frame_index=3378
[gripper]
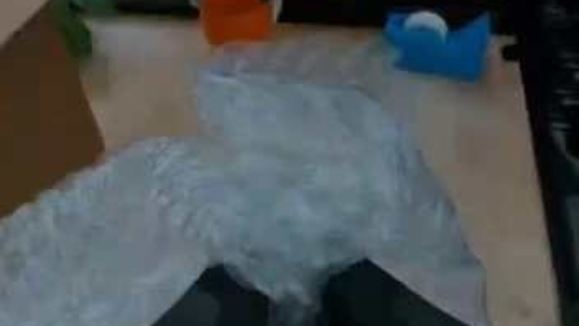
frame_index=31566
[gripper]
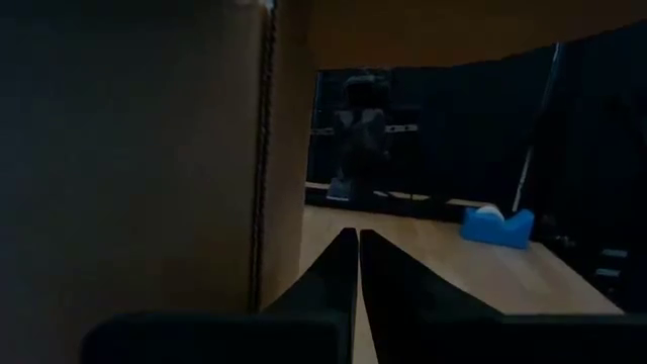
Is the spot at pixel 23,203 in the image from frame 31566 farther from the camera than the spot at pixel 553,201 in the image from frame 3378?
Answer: no
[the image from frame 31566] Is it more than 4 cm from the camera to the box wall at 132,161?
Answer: yes
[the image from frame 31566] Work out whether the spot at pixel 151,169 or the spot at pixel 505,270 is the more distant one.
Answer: the spot at pixel 505,270
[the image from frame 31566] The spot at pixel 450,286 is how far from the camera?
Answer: about 6.6 cm
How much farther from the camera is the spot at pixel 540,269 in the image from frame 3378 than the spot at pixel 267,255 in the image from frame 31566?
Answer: 40.6 cm
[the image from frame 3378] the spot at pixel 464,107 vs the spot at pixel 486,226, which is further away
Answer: the spot at pixel 464,107
